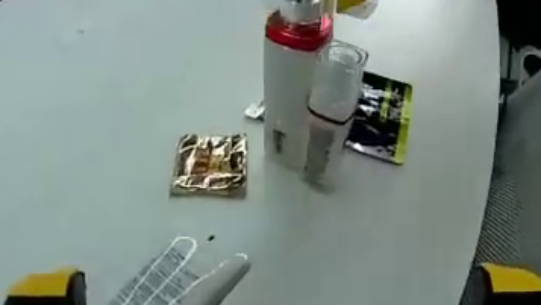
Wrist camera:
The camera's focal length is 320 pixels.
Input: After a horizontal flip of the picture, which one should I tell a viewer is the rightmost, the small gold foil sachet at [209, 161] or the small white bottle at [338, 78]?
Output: the small gold foil sachet
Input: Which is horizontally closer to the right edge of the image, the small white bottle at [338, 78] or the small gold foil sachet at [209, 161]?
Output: the small white bottle
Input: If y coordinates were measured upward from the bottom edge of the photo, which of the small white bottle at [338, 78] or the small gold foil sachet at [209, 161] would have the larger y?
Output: the small white bottle
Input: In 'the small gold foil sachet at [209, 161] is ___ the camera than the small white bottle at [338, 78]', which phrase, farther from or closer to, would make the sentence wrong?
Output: closer to
